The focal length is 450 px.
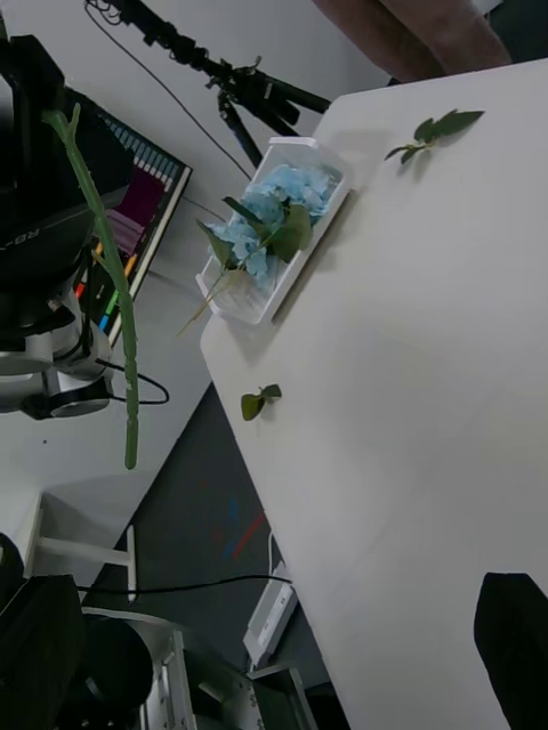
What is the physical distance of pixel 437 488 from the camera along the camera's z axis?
46.3cm

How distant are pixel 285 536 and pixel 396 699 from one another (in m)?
0.252

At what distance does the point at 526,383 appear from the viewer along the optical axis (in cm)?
42.4

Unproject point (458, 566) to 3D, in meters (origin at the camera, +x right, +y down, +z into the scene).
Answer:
(0.177, 0.186, 0.415)

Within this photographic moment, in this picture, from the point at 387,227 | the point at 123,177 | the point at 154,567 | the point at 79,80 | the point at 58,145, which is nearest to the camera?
the point at 58,145

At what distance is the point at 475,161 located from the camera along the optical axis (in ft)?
1.957

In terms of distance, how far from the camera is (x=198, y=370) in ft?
9.652

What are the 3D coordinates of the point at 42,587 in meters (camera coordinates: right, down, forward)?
(-0.045, 0.044, 0.088)

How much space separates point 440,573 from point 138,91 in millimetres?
2454

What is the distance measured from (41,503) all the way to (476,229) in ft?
10.595

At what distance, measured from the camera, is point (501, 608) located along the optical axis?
3.49 inches

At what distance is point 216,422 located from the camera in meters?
2.774

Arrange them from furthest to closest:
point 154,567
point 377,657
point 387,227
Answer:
point 154,567 → point 387,227 → point 377,657

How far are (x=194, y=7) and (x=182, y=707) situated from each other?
104.19 inches

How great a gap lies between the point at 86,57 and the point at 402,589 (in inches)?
98.00

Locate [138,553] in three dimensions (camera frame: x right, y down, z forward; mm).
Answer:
(-880, 1275, 3035)

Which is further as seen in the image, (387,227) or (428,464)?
(387,227)

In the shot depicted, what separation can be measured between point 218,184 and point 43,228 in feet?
7.927

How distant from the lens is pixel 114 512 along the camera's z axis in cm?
323.9

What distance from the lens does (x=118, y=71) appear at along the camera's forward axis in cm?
210.4

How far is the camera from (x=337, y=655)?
49.0 centimetres

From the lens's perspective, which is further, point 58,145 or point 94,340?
point 94,340

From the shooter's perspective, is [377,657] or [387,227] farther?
[387,227]
